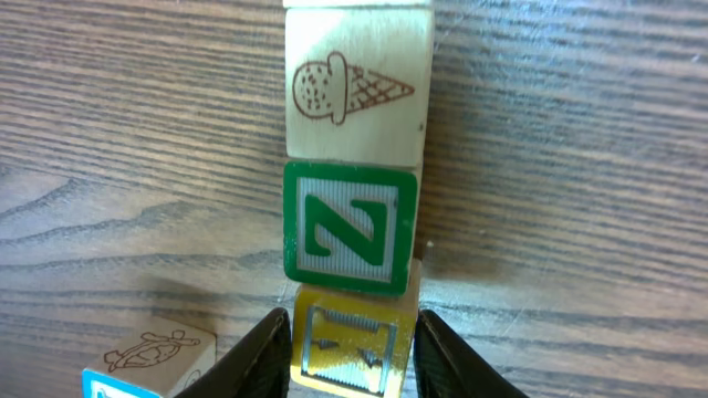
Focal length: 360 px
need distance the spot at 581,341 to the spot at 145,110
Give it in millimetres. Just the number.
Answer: 156
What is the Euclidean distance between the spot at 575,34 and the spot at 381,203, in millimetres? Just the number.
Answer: 64
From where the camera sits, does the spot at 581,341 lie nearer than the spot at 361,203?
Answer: no
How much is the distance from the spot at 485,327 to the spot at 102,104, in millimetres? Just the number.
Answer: 147
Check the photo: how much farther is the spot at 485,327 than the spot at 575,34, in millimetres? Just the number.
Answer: 26
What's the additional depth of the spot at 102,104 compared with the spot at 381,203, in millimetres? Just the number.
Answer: 44
